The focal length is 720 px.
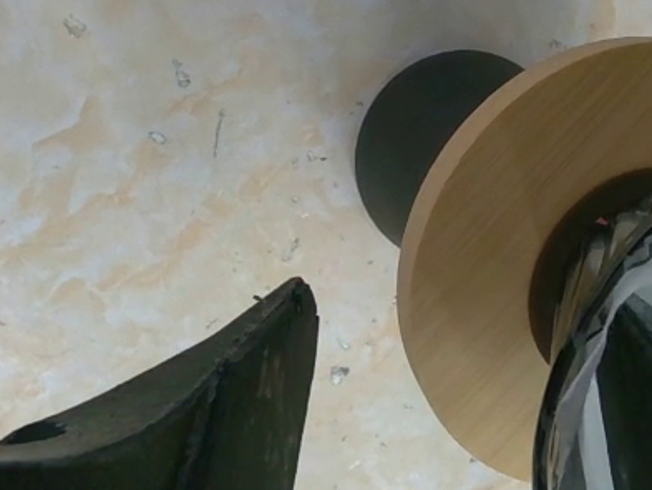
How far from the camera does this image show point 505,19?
28.6 centimetres

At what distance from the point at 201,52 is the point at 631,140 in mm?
173

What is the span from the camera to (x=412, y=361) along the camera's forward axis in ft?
0.56

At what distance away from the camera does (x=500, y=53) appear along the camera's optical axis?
0.952ft

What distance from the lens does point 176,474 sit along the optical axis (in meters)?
0.08

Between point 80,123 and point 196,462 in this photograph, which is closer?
point 196,462

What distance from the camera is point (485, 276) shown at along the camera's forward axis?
0.16 m

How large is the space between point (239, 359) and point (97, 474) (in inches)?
1.62

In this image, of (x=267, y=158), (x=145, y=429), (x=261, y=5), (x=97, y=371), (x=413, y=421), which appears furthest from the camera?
(x=413, y=421)

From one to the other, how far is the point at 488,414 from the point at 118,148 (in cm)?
17.6

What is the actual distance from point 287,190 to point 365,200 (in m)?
0.03

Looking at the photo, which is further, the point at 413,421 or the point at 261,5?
the point at 413,421

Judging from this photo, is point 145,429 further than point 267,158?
No

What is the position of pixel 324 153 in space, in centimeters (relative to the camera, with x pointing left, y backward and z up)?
(0.0, -29.5, 3.7)

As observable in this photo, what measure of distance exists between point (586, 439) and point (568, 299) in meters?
0.04

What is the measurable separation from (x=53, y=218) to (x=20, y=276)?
0.086 feet

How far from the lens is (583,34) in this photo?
0.29 m

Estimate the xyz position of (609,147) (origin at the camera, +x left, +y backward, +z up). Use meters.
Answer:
(-0.065, -0.155, 0.022)

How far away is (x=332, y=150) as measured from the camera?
0.29m

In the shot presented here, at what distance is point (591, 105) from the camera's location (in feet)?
0.50

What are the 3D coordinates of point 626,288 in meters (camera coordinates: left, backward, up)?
(-0.045, -0.103, -0.007)

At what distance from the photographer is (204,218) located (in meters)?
0.30

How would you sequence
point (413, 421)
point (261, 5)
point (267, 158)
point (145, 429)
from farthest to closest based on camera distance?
point (413, 421) > point (267, 158) > point (261, 5) > point (145, 429)
